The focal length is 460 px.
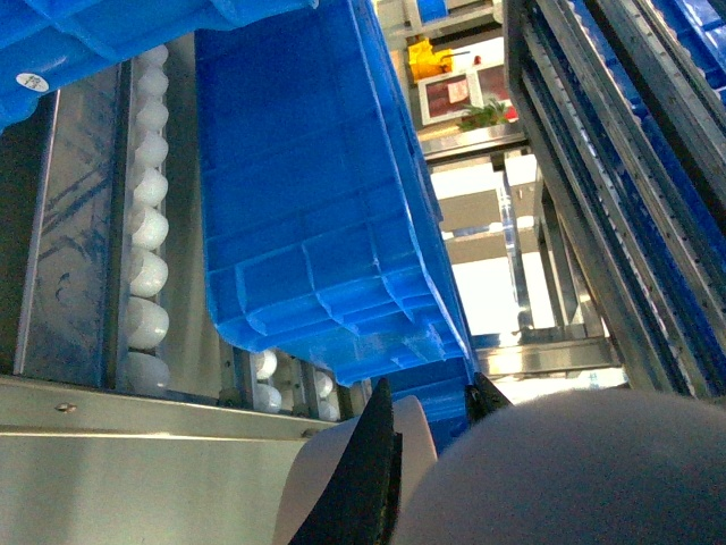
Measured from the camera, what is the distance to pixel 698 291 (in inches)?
25.94

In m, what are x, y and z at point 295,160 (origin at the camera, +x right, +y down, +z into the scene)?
(-0.062, -0.095, 0.351)

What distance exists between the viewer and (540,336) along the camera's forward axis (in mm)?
973

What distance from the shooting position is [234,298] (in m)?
0.331

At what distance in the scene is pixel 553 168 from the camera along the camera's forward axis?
1028 millimetres

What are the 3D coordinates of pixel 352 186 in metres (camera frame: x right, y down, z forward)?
(-0.017, -0.070, 0.332)

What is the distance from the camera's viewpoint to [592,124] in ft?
2.846

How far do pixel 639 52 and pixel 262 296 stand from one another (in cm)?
62.1

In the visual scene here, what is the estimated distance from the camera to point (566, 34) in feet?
2.847

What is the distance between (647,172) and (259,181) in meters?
0.619

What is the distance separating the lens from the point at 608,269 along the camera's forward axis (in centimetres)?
91.3

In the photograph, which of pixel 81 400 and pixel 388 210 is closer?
pixel 81 400

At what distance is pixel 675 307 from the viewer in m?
0.771

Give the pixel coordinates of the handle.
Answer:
(414,449)

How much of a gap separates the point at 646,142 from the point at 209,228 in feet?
2.164

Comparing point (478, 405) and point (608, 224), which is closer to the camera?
point (478, 405)

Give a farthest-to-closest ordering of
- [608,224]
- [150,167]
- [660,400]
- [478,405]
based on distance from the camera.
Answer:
[608,224], [150,167], [478,405], [660,400]

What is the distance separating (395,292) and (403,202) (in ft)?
0.206
